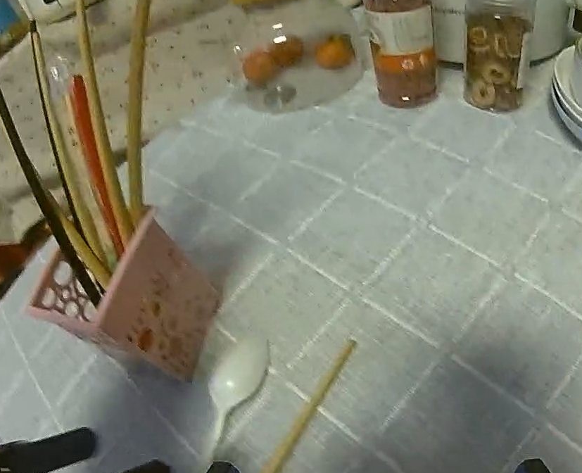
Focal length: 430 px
depth of the grey checked tablecloth at (517, 295) Approx. 24.4 cm
please estimate depth for the pink holder at (144, 309) Approx. 23.5 cm
Along the viewing direction, how far away is the point at (186, 188)? Approx. 39.8 cm
Compared with the point at (298, 365), is the point at (405, 143) farther from the camera? Yes
How far is the point at (421, 100) to the pink holder at (144, 309)? Approx. 29.5 cm
So how far away from us is the point at (421, 100) in this picture? Approx. 37.7 cm
Please estimate how far the point at (405, 143) lies from the grey checked tablecloth at (517, 295). Approx. 16.5 cm
